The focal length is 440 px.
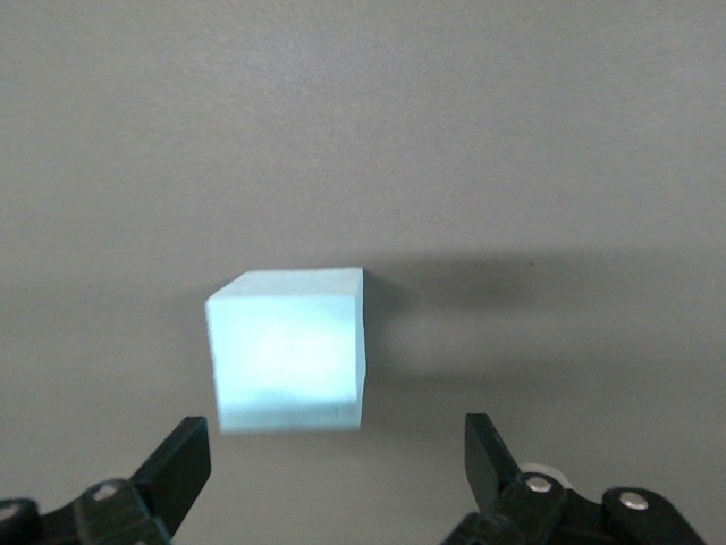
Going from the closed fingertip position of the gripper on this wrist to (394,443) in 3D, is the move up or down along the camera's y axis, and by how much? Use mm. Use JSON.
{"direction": "down", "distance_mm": 31}

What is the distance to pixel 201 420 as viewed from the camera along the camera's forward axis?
147mm

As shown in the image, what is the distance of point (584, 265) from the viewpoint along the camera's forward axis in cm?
22.4

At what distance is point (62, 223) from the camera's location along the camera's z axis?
22.7 cm

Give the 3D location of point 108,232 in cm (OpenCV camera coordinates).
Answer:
(-13.5, -2.4, 22.7)

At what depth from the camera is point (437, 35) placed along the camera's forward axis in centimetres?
20.5

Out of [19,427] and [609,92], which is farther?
[19,427]

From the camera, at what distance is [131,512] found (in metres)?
0.096

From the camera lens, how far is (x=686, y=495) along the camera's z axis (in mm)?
249

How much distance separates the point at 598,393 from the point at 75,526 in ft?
0.780

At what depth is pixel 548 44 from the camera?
20.4cm

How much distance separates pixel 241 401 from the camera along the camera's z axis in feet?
0.590

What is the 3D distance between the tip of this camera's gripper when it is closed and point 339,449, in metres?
0.092

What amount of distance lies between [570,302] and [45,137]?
0.280m

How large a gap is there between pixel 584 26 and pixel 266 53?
150 millimetres

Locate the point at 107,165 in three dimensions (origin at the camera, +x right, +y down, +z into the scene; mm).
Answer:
(-131, -57, 221)

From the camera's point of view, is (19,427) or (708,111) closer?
(708,111)

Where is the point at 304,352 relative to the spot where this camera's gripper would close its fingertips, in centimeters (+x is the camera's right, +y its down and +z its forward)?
(-1.4, -3.3, 1.0)

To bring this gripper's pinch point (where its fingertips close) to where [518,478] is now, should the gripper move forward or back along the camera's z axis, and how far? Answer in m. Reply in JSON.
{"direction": "back", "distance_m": 0.053}

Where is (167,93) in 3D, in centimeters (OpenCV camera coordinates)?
(-9.7, -9.0, 21.3)

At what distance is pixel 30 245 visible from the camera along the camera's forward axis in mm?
230

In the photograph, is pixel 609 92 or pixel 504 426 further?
pixel 504 426

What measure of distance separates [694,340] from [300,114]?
9.28 inches

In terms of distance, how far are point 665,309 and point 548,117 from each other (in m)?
0.117

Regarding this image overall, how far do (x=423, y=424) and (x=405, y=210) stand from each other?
11.8 cm
